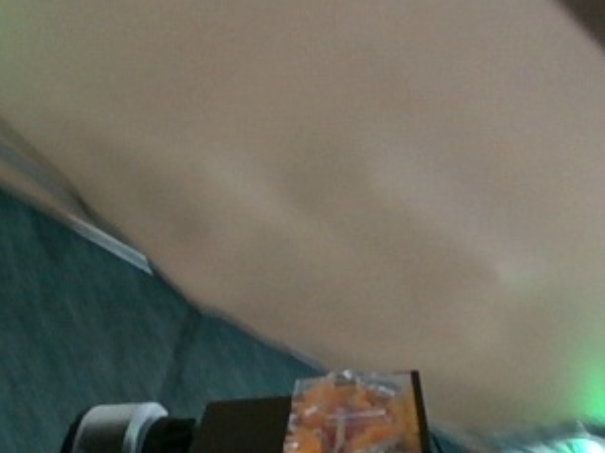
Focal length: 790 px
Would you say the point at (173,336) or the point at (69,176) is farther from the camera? point at (173,336)
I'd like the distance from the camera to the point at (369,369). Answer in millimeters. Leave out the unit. 984
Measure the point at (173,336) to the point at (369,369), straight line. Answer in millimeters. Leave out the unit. 254
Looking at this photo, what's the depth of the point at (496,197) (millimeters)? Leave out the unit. 638
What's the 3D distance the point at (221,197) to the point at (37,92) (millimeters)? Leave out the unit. 187
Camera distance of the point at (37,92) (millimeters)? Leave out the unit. 660
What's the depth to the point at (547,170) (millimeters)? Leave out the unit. 597
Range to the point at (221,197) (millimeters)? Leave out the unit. 731
